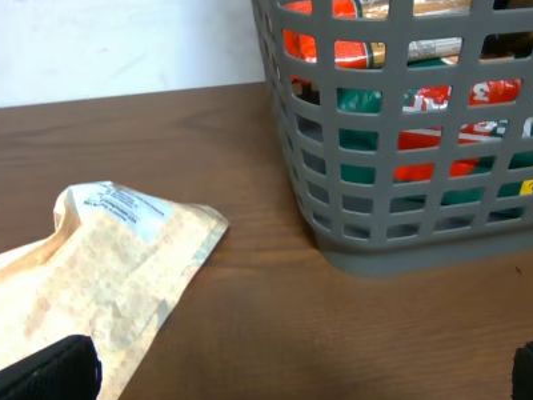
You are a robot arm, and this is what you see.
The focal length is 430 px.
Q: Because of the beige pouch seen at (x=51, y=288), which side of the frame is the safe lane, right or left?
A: Right
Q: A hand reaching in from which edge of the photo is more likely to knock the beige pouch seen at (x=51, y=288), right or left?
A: Left
